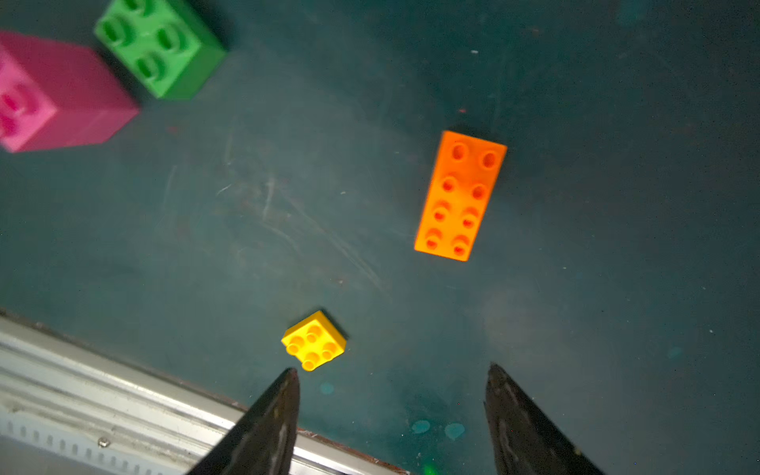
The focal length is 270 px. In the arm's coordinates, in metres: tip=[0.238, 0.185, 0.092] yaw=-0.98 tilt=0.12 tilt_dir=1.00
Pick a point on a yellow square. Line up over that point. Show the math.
Yellow square: at (313, 341)
Where the gripper would land: (389, 269)
Error right in the picture ≈ -0.052 m
Error up in the picture ≈ -0.048 m
Picture right, in the arm's axes = (cos(yaw), sin(yaw)) = (cos(-0.98), sin(-0.98)) = (0.557, -0.830)
Picture up, in the arm's axes = (-sin(yaw), cos(yaw)) = (0.830, 0.557)
Move = error right * picture right + error up * picture up = -0.052 * (0.557, -0.830) + (-0.048) * (0.830, 0.557) = (-0.069, 0.016) m
Target = tip + move = (0.238, 0.185) + (-0.069, 0.016) = (0.169, 0.201) m
Distance to move = sqrt((-0.069)^2 + 0.016^2) = 0.071 m
Lined up before moving (within 0.02 m)? 0.071 >= 0.02, so no
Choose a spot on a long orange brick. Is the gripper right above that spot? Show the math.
Long orange brick: at (460, 194)
Where the gripper would land: (389, 269)
Error right in the picture ≈ 0.037 m
Error up in the picture ≈ 0.050 m
Picture right, in the arm's axes = (cos(yaw), sin(yaw)) = (cos(-0.98), sin(-0.98)) = (0.557, -0.830)
Picture up, in the arm's axes = (-sin(yaw), cos(yaw)) = (0.830, 0.557)
Move = error right * picture right + error up * picture up = 0.037 * (0.557, -0.830) + 0.050 * (0.830, 0.557) = (0.062, -0.003) m
Target = tip + move = (0.238, 0.185) + (0.062, -0.003) = (0.300, 0.182) m
Distance to move = sqrt(0.062^2 + (-0.003)^2) = 0.062 m
Lined up (within 0.02 m)? 0.062 >= 0.02, so no
